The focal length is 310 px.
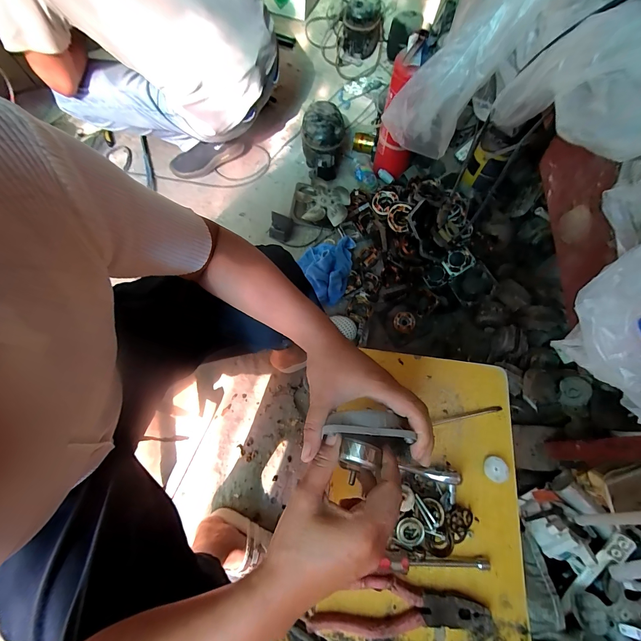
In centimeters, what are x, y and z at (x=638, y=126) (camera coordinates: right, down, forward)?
(28.0, -17.1, 27.5)

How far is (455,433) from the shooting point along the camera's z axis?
1.364 ft

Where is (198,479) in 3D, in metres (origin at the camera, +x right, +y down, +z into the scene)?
(-0.299, 0.391, 0.767)

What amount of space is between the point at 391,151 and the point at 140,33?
0.740 metres

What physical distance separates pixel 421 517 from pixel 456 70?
0.660 metres

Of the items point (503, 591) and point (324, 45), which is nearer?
point (503, 591)

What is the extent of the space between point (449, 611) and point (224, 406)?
645mm

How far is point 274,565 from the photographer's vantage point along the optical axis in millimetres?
242

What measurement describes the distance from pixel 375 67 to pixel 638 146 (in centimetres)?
147.5

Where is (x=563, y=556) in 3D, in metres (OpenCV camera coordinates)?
(0.511, 0.496, 0.657)

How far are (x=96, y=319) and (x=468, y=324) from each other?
913 mm

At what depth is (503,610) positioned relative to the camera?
34.9 cm

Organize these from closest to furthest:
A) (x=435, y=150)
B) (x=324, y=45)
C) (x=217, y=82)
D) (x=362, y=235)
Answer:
(x=435, y=150), (x=217, y=82), (x=362, y=235), (x=324, y=45)

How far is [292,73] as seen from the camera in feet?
4.542

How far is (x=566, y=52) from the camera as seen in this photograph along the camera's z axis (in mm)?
358

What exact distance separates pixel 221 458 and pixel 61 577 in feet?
1.540

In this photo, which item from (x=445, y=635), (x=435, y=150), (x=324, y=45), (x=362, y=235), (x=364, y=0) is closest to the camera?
(x=445, y=635)

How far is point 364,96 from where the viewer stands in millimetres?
1333

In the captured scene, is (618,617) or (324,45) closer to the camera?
(618,617)

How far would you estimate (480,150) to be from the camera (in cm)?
99.9

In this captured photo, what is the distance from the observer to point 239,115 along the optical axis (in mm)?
892

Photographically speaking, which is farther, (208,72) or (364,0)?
(364,0)

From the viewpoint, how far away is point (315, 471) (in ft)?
0.894
